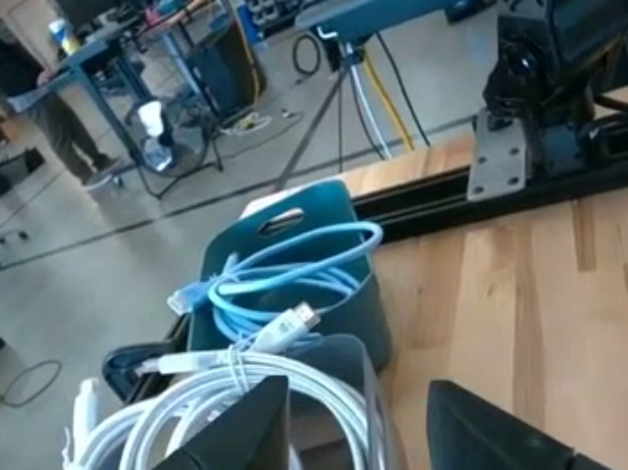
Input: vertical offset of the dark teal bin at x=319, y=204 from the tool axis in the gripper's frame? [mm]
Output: Down 39 mm.
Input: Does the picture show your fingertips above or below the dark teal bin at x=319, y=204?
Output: Below.
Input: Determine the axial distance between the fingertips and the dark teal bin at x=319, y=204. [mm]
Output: 415 mm.
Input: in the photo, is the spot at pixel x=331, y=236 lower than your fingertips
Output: No.
